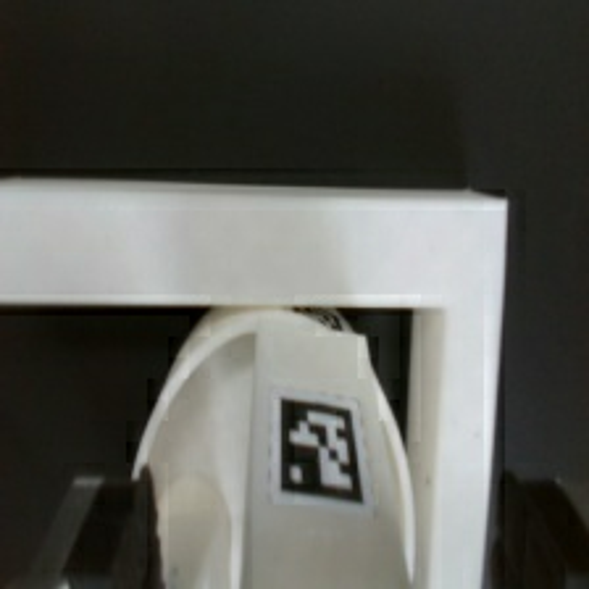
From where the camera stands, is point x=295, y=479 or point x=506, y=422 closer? point x=295, y=479
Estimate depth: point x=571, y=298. 17.3 centimeters
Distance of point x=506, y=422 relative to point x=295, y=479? 11.9 centimeters
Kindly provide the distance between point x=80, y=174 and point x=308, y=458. 10.6 centimeters
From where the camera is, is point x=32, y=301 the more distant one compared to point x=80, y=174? no
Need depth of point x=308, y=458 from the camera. 10.2 centimeters
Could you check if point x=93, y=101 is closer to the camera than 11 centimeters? no
